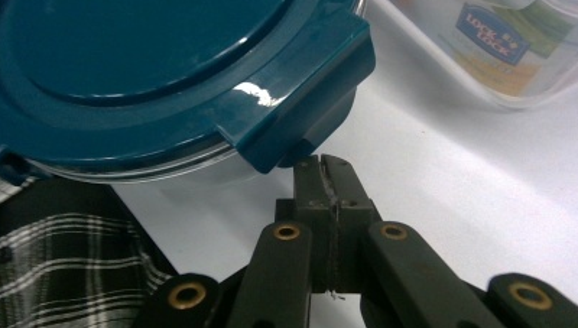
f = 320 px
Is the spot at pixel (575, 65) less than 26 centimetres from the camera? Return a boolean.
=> True
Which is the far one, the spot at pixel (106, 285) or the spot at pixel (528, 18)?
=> The spot at pixel (106, 285)
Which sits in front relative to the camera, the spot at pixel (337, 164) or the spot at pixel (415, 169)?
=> The spot at pixel (337, 164)
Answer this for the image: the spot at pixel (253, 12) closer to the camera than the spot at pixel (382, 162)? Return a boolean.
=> True
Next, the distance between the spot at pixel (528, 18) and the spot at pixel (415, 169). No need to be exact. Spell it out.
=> Seven centimetres
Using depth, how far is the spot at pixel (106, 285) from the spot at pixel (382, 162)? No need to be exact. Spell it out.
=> Eighteen centimetres
